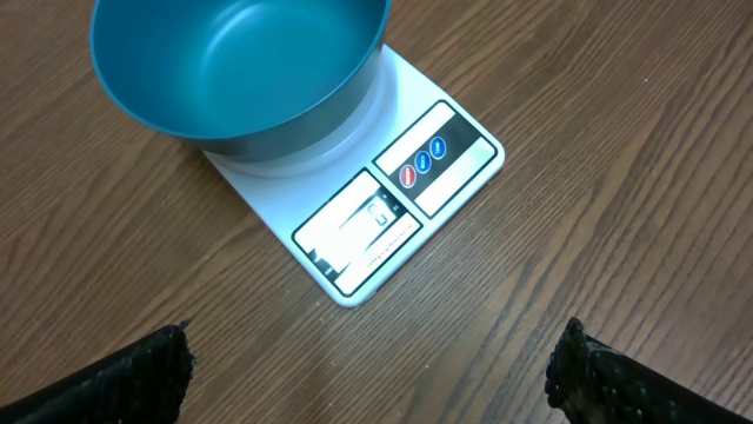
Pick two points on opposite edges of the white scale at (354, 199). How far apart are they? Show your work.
Physical span ≈ 15.1 cm
Edges: (276, 236), (440, 89)
Apparent span = √((440 - 276)² + (236 - 89)²) = 220 px
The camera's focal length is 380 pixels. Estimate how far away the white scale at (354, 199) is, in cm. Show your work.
Distance = focal length · physical span / apparent span = 380 · 15.1 / 220 = 26.1 cm
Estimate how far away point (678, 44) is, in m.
0.287
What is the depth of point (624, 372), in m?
0.072
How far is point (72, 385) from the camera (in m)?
0.064
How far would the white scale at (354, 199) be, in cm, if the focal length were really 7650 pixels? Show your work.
Distance = focal length · physical span / apparent span = 7650 · 15.1 / 220 = 525.1 cm
